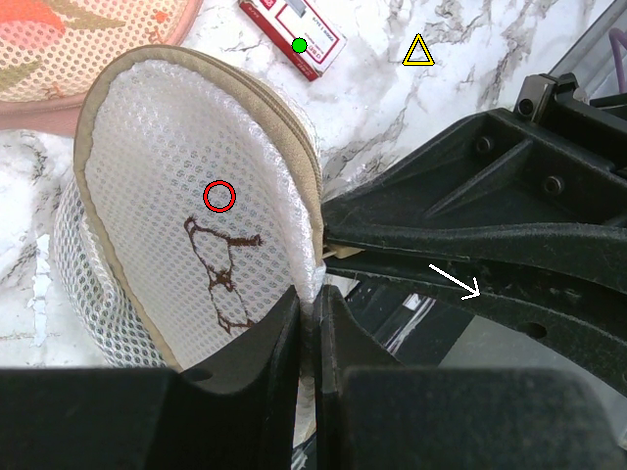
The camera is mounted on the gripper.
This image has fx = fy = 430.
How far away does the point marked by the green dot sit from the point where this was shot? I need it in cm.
29.0 centimeters
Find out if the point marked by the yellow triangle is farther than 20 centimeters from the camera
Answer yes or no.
yes
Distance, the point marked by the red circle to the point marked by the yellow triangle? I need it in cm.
28.6 centimeters
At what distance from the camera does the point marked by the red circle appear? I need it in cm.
14.4 centimeters
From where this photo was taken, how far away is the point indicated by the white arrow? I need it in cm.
13.5 centimeters
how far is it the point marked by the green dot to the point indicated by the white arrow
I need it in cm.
22.3 centimeters
